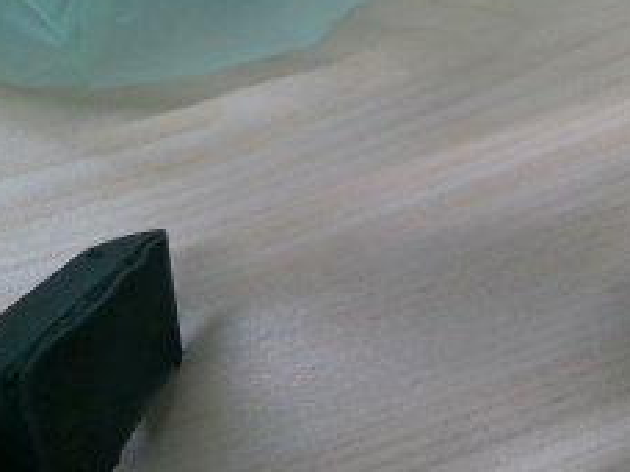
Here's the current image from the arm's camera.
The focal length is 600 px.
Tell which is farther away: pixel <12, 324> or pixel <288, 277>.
Pixel <288, 277> is the more distant one.
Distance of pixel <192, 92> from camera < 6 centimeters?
No
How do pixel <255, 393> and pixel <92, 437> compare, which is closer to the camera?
Should be pixel <92, 437>.
